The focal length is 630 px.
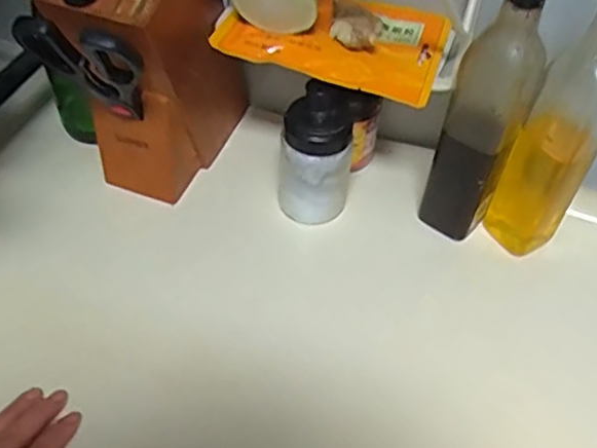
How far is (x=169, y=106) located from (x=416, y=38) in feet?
0.709

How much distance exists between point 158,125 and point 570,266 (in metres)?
0.393

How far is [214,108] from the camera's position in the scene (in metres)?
0.606

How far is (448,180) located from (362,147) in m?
0.098

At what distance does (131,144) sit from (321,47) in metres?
0.188

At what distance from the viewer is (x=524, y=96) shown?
47.5 centimetres

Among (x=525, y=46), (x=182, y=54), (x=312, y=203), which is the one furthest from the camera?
(x=312, y=203)

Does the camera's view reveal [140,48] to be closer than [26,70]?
Yes

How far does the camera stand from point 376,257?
561 mm

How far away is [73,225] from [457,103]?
1.171ft

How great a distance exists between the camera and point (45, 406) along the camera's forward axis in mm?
455

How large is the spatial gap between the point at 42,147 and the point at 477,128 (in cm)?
41.6

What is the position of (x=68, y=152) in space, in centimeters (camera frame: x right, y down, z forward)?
(-22.3, -6.9, 62.7)

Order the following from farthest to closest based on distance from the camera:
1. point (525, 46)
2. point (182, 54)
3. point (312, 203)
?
point (312, 203)
point (182, 54)
point (525, 46)

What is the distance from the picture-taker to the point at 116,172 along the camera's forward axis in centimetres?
59.6

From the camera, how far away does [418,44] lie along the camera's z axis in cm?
53.0

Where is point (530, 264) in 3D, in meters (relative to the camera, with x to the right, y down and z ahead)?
(0.216, 0.038, 0.573)

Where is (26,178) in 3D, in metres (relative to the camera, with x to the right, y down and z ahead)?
(-0.255, -0.043, 0.609)

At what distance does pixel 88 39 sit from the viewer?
413mm

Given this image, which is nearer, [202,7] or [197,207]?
[202,7]

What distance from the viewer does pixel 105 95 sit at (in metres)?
0.506

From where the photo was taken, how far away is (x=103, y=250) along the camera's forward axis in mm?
580

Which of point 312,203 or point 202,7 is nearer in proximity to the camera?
point 202,7
